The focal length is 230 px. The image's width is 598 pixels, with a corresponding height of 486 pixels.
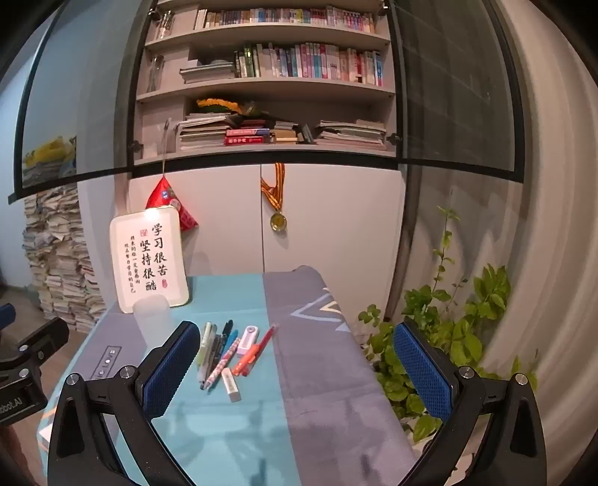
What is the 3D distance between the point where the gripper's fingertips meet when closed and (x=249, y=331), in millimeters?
315

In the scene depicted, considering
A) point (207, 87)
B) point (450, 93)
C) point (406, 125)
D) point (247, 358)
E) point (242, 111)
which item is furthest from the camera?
point (242, 111)

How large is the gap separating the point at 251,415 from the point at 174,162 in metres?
0.80

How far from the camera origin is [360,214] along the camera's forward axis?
32.32 inches

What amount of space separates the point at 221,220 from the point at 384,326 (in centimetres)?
66.1

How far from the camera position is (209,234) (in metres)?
0.79

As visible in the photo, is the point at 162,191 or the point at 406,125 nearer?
the point at 162,191

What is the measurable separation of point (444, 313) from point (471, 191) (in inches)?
15.33

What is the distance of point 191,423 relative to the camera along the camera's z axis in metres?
0.23

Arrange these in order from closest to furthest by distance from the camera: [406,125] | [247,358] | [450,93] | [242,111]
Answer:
1. [247,358]
2. [450,93]
3. [406,125]
4. [242,111]

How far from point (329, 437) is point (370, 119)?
3.779 feet

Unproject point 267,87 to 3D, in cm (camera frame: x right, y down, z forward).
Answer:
(-11.5, -63.6, 69.8)

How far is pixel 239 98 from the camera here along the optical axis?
0.78 m

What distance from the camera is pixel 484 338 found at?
47.9 centimetres

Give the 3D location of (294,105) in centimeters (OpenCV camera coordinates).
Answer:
(-1.3, -67.3, 87.9)

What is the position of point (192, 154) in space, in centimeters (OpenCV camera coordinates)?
(-36.7, -35.1, 69.0)

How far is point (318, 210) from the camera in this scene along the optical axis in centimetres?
80.0

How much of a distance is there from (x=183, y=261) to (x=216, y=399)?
337 mm

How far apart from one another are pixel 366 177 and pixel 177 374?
32.46 inches

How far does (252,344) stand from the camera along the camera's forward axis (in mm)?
386

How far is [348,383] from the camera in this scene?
0.31 m

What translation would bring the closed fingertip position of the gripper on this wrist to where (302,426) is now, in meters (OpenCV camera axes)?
(0.005, 0.190, 0.116)

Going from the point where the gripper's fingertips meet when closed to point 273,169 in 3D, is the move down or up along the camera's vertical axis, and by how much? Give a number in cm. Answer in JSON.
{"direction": "up", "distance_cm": 32.2}

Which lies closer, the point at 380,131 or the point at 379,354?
the point at 379,354

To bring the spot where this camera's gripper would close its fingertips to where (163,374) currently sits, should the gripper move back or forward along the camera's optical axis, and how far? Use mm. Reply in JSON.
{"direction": "back", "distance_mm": 63}

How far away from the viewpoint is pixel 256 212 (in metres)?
0.78

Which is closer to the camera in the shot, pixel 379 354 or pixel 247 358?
pixel 247 358
